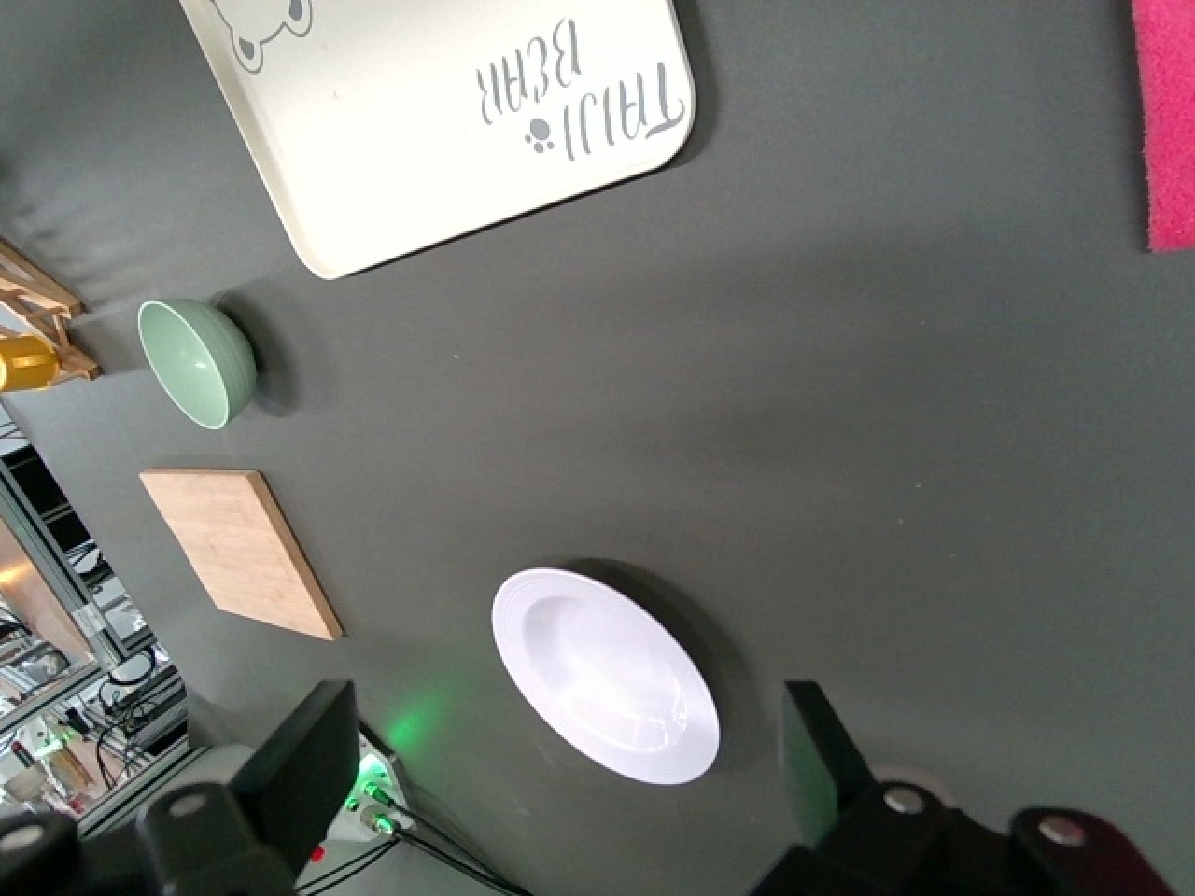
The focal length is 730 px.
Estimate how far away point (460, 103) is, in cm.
44.1
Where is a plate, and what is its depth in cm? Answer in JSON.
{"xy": [600, 678], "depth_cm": 63.0}
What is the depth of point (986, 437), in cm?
35.9
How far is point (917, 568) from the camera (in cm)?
41.5
